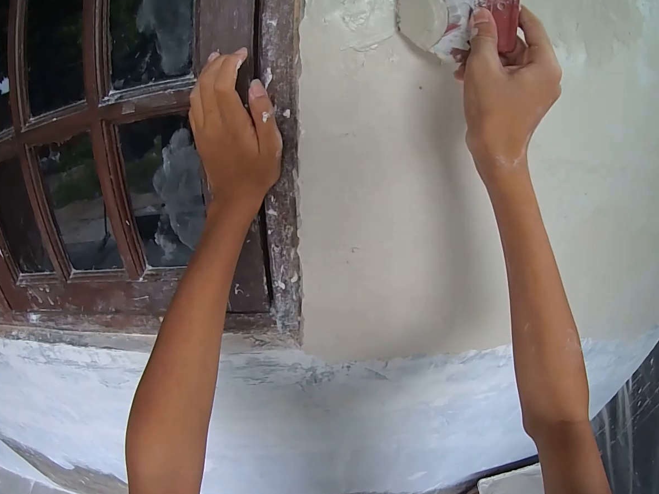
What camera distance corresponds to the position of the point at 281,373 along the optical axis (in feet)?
1.51

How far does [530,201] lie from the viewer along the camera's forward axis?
20.5 centimetres

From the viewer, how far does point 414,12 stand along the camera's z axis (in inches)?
8.67

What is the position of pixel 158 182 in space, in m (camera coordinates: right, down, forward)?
(-0.196, -0.077, 0.350)

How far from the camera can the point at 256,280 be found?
416 millimetres

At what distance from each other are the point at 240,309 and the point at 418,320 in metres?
0.23

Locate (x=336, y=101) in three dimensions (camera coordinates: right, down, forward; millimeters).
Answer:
(5, -127, 276)

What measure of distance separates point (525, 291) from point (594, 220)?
0.26m

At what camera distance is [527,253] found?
213 millimetres

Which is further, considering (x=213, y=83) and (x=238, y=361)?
(x=238, y=361)

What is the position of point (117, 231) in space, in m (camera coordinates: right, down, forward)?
(-0.261, -0.025, 0.361)

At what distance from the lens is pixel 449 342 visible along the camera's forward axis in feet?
1.50

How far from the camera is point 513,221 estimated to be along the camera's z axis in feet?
0.70

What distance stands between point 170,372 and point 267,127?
0.21 metres

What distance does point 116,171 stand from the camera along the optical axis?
32.9 centimetres

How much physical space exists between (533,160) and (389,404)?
0.44 meters

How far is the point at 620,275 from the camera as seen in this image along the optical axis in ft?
1.37

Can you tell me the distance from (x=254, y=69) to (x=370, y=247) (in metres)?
0.22

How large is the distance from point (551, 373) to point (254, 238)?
0.33m
